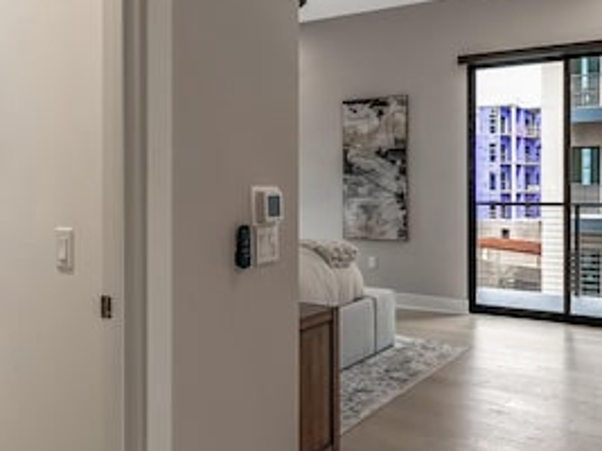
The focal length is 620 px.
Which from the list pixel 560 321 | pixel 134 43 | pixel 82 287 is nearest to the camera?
pixel 134 43

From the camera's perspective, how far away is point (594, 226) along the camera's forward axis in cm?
552

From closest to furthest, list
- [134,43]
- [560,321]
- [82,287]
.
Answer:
[134,43] < [82,287] < [560,321]

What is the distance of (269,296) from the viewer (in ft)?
6.28

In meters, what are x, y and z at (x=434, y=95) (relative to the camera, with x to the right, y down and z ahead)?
(1.28, -1.27, 5.95)

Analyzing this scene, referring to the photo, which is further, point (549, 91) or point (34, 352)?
point (549, 91)

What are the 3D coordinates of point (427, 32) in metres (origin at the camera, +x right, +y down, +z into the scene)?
(1.22, -1.89, 5.95)

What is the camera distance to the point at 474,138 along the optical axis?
19.1 ft

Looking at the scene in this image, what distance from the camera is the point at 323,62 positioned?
21.6 ft

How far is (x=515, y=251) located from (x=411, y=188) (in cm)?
113

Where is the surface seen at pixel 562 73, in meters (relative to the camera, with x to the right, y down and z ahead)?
(2.31, -1.36, 5.47)

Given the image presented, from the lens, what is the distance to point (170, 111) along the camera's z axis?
1485mm

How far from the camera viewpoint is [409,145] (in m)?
6.12

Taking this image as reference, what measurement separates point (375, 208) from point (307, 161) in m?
0.98

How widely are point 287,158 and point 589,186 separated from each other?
4.37 metres

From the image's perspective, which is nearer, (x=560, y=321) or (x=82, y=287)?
(x=82, y=287)

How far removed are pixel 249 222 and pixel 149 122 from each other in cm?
50

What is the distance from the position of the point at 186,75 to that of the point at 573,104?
4.78 m

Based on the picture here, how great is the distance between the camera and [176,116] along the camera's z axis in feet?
5.04

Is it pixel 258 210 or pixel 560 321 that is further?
pixel 560 321

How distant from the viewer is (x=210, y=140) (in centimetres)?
165

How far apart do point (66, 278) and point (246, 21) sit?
91 cm

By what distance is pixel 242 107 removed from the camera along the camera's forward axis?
5.77ft
